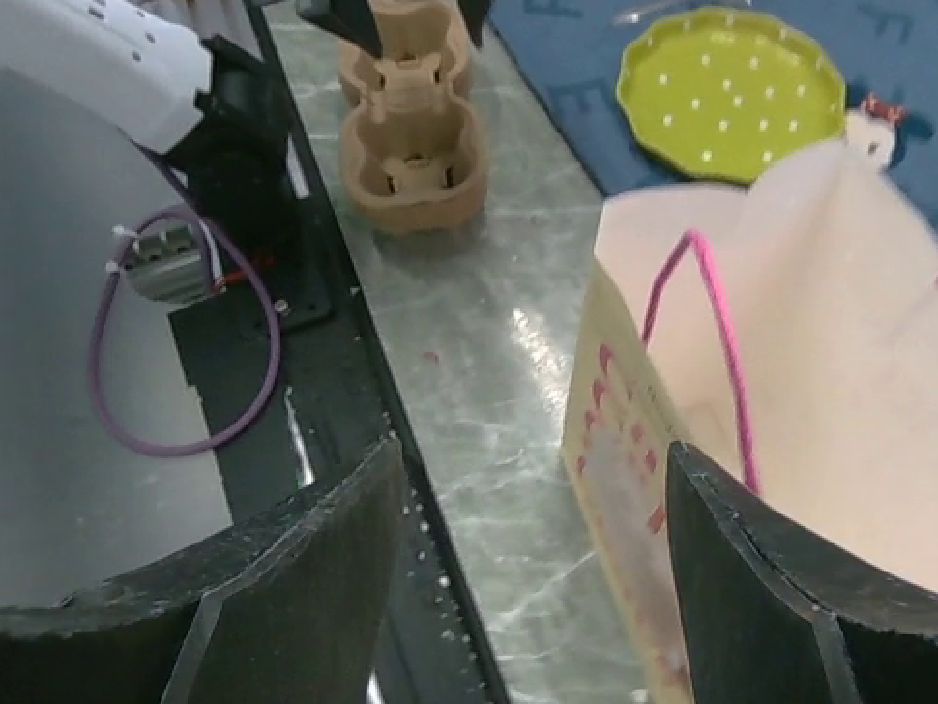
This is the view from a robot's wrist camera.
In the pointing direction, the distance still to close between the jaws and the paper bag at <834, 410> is 144 mm.
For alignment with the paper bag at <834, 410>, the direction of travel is right.
